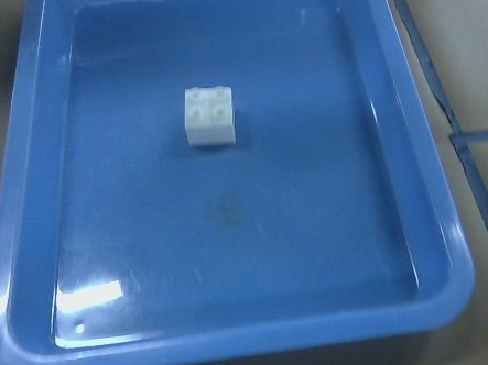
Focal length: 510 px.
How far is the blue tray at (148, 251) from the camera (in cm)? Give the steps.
Physical size ≈ 26.4 cm
Edge pixels: (2, 183), (446, 183)
Size in the image = 446 - 2 = 444 px
Depth = focal length · physical size / size in the image = 510 · 26.4 / 444 = 30.3 cm
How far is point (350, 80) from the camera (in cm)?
38.5
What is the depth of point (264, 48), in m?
0.399
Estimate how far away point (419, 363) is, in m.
0.288
